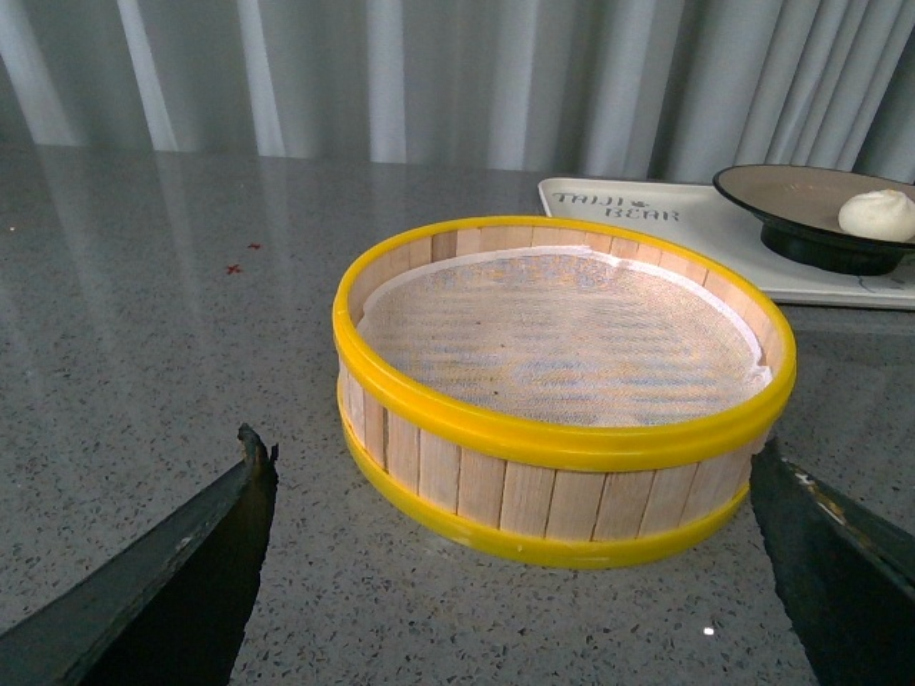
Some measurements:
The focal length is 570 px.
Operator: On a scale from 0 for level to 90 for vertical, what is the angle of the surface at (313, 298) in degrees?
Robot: 0
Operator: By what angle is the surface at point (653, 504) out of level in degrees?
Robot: 89
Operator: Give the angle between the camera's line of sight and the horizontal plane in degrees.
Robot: 32
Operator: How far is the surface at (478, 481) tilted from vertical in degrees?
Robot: 1
